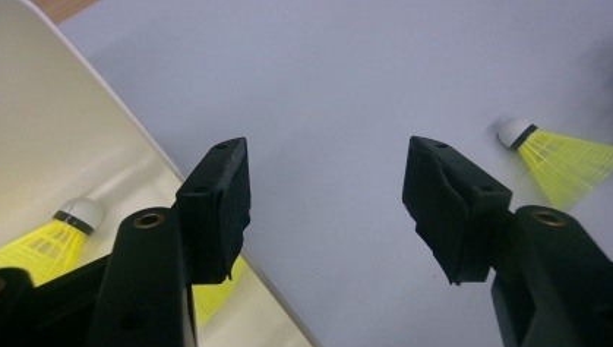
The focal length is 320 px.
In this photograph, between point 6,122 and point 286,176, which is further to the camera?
point 286,176

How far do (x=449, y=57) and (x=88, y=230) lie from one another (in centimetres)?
34.6

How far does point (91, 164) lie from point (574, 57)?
1.532 ft

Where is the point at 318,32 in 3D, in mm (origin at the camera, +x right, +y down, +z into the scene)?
(11, -136, 306)

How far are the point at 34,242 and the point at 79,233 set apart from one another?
24 mm

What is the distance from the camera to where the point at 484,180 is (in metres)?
0.079

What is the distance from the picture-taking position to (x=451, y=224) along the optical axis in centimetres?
8.2

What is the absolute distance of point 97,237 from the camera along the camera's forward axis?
0.239 meters

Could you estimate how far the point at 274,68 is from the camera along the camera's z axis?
11.52 inches

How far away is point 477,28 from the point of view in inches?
12.79

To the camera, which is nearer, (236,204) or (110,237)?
(236,204)

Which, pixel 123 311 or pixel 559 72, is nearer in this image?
pixel 123 311

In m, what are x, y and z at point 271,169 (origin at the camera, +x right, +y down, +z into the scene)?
(-0.030, -0.004, 0.268)

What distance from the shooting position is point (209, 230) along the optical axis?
0.076m

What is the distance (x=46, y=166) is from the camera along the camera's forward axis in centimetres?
22.6

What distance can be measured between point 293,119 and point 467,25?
0.688 ft

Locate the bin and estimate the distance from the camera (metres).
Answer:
(60,131), 0.210 metres

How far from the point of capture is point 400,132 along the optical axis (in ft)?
0.943
